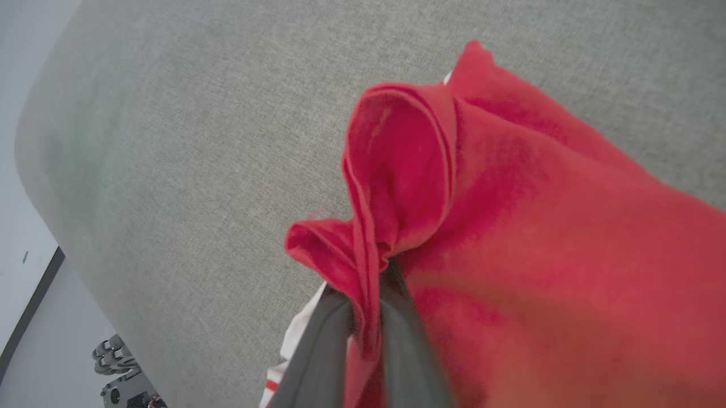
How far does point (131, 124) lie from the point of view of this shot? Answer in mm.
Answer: 201 millimetres or so.
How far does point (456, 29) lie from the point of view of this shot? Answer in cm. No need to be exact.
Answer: It's about 13 centimetres away.
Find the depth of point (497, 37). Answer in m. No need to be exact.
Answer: It's about 0.12 metres away.
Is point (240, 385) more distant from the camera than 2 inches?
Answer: yep
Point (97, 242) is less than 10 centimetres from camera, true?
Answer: nope
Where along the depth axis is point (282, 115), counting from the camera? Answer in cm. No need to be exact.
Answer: It's 15 centimetres away.
